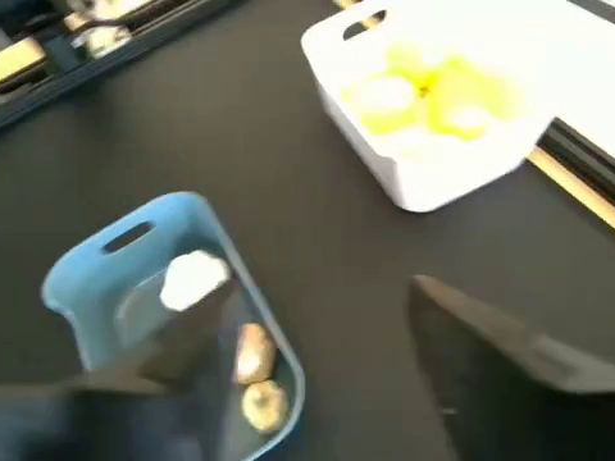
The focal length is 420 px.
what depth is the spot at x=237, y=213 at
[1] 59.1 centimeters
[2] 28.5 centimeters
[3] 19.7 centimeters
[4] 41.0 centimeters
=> 4
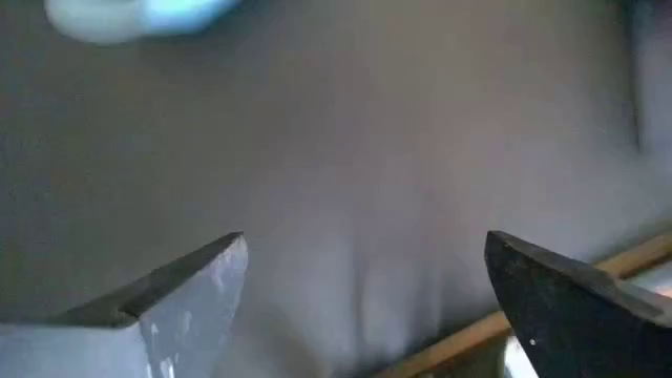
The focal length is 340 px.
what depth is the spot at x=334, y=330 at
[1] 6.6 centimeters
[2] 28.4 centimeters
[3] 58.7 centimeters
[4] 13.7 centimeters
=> 2
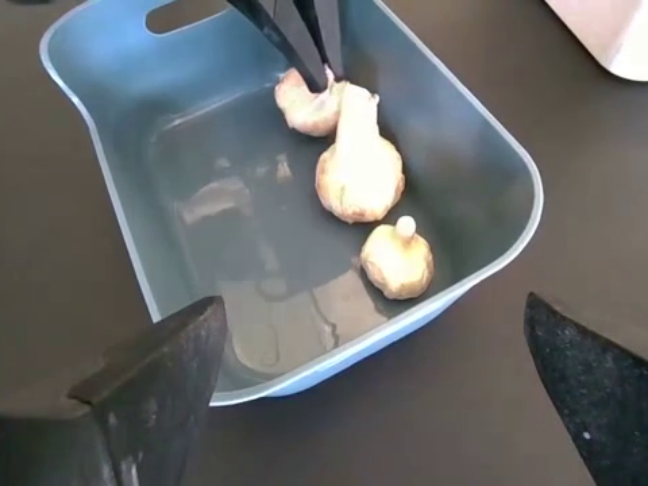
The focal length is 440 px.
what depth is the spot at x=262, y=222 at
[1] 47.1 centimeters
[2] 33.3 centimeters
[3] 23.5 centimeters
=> 3
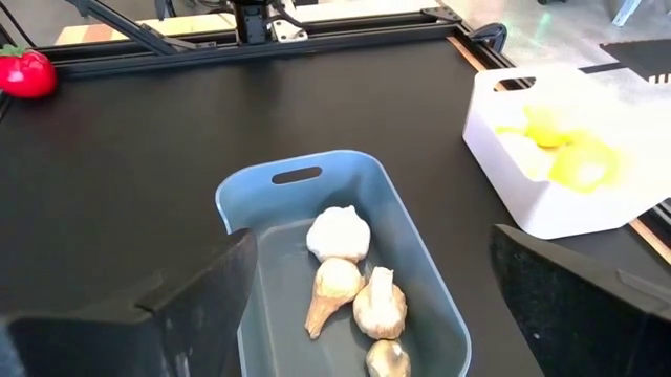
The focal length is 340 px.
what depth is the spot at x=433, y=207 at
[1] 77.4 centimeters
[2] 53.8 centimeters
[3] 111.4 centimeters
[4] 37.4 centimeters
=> 4
